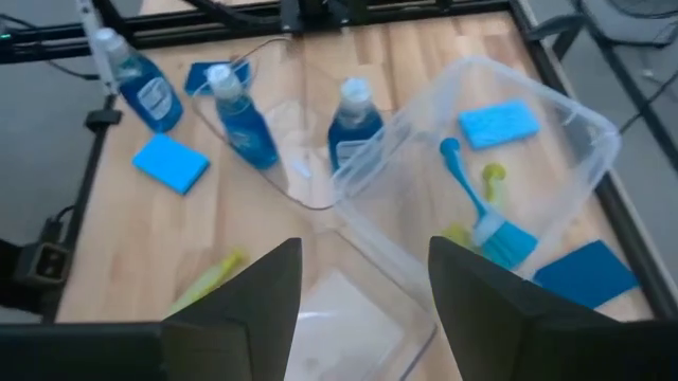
the blue brush z distance from camera (cm): 28.1
point-to-point distance the blue brush at pixel (506, 242)–the blue sponge at pixel (500, 123) (cm): 29.5
physical length of the blue sponge at pixel (500, 123) (cm): 11.2
